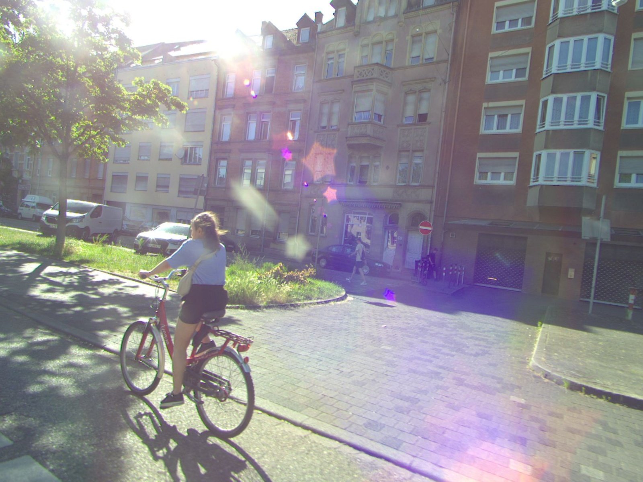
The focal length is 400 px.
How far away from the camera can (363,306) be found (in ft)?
34.5

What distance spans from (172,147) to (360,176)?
60.9 ft

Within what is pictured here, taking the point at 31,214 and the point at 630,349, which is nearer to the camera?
the point at 630,349

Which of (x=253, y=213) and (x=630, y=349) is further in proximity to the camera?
(x=253, y=213)

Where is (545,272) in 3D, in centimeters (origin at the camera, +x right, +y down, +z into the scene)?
(1150, 154, 1974)

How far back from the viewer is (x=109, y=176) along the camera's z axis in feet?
132

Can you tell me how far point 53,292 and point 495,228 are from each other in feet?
59.3

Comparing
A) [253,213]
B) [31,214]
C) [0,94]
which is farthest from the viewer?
[31,214]

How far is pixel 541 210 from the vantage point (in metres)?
19.5

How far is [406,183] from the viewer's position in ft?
78.5

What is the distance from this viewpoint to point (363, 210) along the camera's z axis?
2570 centimetres

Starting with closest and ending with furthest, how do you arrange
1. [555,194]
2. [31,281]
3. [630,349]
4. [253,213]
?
[630,349] → [31,281] → [555,194] → [253,213]

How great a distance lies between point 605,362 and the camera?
6338 mm

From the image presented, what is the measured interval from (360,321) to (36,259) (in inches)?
375

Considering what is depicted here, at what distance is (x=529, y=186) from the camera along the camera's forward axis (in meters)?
20.1

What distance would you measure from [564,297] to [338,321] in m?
16.0

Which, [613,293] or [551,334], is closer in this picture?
[551,334]

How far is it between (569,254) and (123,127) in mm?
20005

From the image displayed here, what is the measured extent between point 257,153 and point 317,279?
18.9 m

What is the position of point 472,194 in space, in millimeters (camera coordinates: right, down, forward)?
(8380, -2472, 21671)

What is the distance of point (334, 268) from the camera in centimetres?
2418

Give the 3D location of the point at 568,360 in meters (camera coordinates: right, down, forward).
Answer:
(4.00, 1.86, 6.19)

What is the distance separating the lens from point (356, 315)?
8980 millimetres
